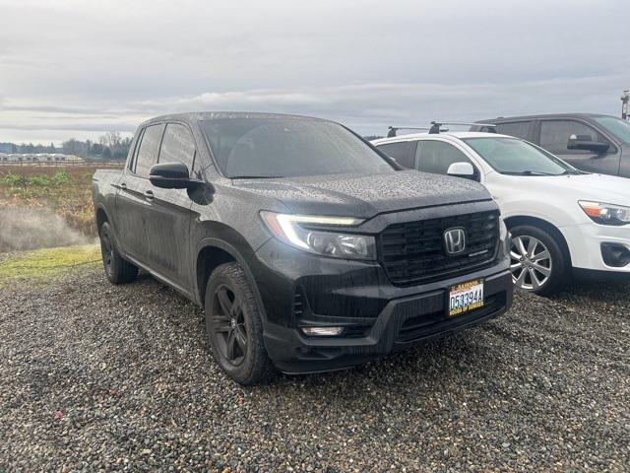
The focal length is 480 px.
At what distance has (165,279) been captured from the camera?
412 centimetres

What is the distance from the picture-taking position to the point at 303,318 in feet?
8.68

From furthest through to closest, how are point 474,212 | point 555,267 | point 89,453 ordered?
point 555,267 > point 474,212 > point 89,453

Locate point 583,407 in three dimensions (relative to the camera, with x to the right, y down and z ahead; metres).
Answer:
(1.61, 1.02, 2.89)

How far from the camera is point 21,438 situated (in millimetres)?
2680

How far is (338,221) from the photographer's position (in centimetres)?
268

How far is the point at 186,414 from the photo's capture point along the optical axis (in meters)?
2.87

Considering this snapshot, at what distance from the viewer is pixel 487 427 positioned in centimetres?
270

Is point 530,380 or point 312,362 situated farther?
point 530,380

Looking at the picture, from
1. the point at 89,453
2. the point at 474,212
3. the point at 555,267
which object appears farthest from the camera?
the point at 555,267

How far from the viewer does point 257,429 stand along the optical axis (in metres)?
2.73

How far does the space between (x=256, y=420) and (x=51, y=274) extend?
4951 millimetres

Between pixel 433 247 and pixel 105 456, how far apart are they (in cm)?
212

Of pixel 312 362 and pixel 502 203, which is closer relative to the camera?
pixel 312 362

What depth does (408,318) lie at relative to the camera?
2.68 m

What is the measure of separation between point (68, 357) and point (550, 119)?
24.3 feet

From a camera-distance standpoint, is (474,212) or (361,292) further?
(474,212)

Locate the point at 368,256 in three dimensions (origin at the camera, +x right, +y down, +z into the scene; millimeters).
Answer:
(296, 111, 2662)

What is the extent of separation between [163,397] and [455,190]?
2307 mm

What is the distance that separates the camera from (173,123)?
427 cm

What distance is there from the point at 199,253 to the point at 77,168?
5529 centimetres

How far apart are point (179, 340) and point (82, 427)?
1.22 metres

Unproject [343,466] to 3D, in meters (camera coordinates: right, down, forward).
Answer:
(0.14, 1.15, 2.41)
